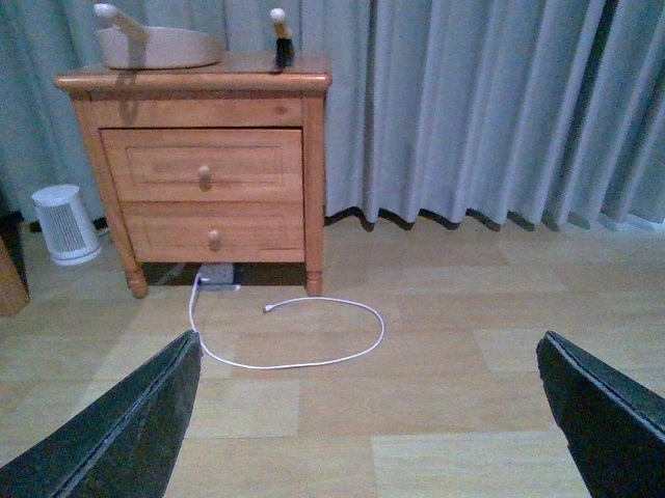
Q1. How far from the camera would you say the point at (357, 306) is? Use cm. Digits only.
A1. 97.9

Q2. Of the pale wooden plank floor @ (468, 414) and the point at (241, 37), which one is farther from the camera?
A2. point at (241, 37)

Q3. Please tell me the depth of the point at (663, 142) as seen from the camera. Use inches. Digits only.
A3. 40.2

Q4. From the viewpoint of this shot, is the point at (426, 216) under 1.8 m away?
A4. yes

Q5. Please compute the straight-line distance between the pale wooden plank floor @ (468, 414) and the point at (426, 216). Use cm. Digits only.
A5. 76.7

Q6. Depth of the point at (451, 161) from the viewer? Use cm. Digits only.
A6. 106.1

